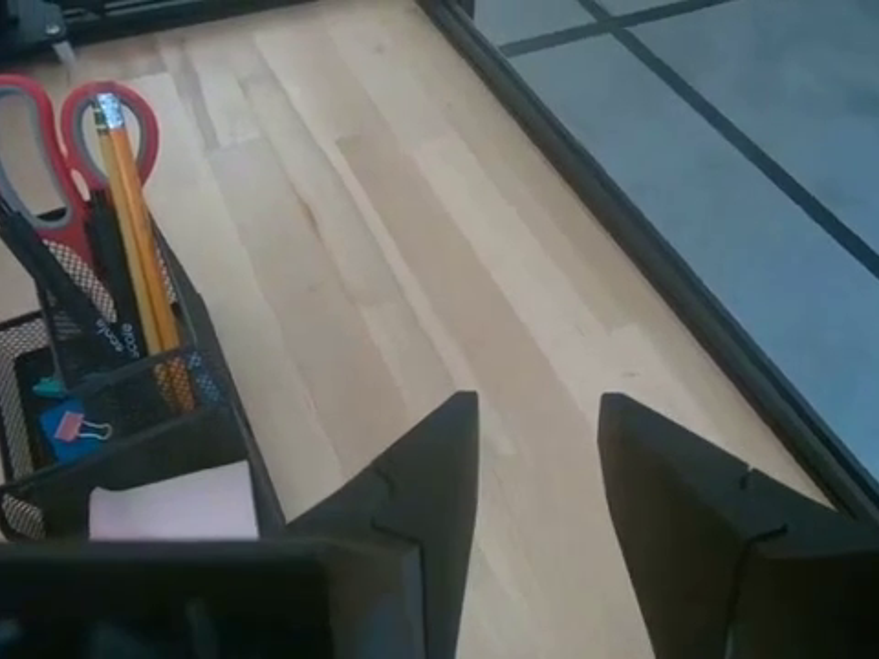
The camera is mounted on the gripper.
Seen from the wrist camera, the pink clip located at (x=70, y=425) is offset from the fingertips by 22.4 centimeters to the left.
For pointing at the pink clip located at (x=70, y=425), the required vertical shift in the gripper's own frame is down.
